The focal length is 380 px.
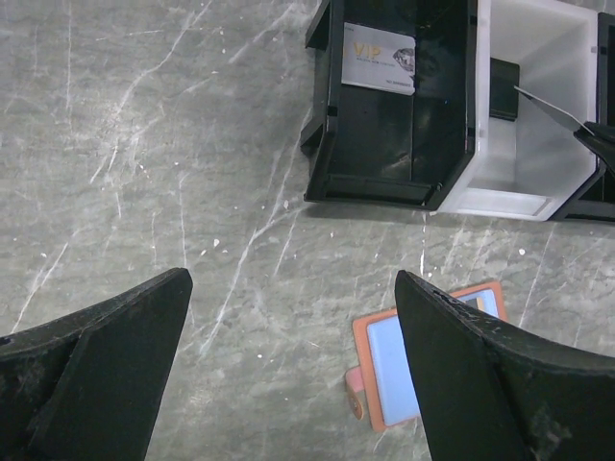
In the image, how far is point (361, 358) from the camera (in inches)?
13.24

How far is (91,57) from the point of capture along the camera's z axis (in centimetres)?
29.2

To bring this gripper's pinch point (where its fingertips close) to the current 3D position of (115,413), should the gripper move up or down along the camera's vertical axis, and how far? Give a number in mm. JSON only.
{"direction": "down", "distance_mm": 26}

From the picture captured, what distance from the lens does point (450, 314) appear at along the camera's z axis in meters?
0.097

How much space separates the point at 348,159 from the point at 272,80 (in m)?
0.097

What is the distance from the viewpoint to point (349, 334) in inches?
13.29

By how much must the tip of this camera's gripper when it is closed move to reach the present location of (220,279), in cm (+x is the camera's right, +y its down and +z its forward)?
(-7.2, 1.9, 16.1)

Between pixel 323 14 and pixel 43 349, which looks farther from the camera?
pixel 323 14

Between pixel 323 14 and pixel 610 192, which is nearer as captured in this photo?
pixel 323 14

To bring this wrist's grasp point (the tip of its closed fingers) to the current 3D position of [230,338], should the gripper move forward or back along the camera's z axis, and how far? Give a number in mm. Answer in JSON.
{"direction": "forward", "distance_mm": 162}

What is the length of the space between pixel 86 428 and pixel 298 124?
0.291 metres

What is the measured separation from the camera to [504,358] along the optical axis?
0.069 m

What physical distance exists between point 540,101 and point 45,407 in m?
0.425

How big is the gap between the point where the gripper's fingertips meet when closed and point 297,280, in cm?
18.0

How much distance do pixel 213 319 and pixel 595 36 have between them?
0.405 metres

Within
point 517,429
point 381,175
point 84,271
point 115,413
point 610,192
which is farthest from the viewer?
point 610,192

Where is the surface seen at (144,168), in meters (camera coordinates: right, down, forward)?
(-0.129, -0.051, 0.299)

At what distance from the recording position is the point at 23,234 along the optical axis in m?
0.276

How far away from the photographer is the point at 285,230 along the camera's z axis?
32.6 centimetres

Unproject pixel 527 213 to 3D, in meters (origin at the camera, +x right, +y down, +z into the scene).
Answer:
(0.208, -0.018, 0.351)

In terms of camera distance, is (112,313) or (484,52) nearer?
(112,313)

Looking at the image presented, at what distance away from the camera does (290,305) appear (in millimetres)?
325

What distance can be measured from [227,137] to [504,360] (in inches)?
11.32

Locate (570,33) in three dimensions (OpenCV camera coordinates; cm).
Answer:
(23.6, -17.9, 33.3)

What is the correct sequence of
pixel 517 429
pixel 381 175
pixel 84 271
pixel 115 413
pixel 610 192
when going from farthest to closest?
pixel 610 192 > pixel 381 175 > pixel 84 271 > pixel 115 413 > pixel 517 429

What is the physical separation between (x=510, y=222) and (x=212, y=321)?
310 millimetres

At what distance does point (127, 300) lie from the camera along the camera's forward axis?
0.342 feet
